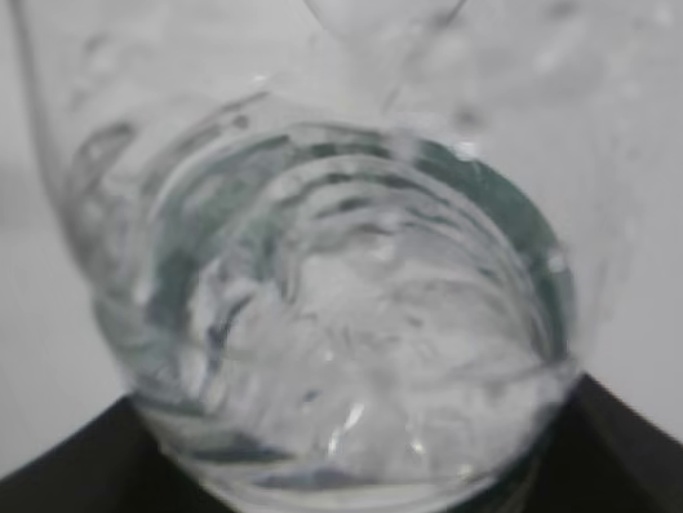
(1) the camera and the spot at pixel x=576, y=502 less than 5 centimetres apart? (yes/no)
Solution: No.
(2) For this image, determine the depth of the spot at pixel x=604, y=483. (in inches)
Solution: Approximately 2.8 inches.
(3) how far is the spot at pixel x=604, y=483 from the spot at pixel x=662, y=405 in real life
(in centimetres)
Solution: Approximately 32.2 centimetres.
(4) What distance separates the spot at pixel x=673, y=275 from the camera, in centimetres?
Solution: Approximately 34.7 centimetres.
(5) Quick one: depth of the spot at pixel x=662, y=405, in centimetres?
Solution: Approximately 35.1 centimetres.
